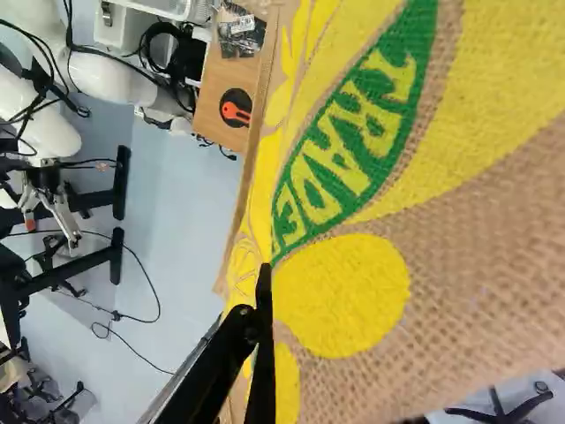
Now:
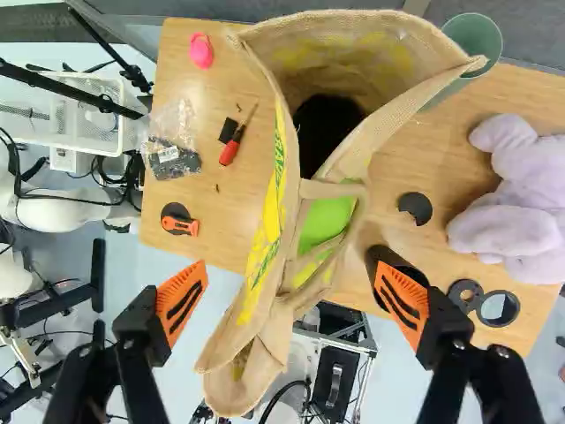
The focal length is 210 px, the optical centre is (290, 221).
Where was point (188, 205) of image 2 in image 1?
[252, 93]
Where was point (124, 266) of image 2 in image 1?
[148, 178]
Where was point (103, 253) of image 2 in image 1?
[127, 161]
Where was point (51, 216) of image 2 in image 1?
[106, 77]
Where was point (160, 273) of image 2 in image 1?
[183, 191]
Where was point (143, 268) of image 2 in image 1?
[167, 184]
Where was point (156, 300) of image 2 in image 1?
on the gripper
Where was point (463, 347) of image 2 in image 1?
on the gripper
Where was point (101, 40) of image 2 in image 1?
out of view
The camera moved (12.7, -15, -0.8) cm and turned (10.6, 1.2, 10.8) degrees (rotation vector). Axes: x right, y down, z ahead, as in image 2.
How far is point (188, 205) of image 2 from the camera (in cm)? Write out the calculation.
Match in image 1: (252, 93)
Lens distortion: small
Without the rotation = (252, 93) rotated by (-10.6, -1.2, -10.8) degrees = (233, 149)
Shift in y = 149 - 205 = -56 px
Pixels from centre = 149 - 221 = -72 px
Depth = (focal length × move down - pixels from centre × move ahead) / shift = (210 × (-15) - (-72) × (-0.8)) / (-56) = (-3150 - 57.6) / (-56) = -3207.6 / (-56) = 57.3 cm
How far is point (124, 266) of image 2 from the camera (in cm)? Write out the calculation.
Match in image 1: (148, 178)
Lens distortion: small
Without the rotation = (148, 178) rotated by (-10.6, -1.2, -10.8) degrees = (141, 245)
Shift in y = 245 - 266 = -21 px
Pixels from centre = 245 - 221 = 24 px
Depth = (focal length × move down - pixels from centre × move ahead) / shift = (210 × (-15) - 24 × (-0.8)) / (-21) = (-3150 - (-19.2)) / (-21) = -3130.8 / (-21) = 149.1 cm
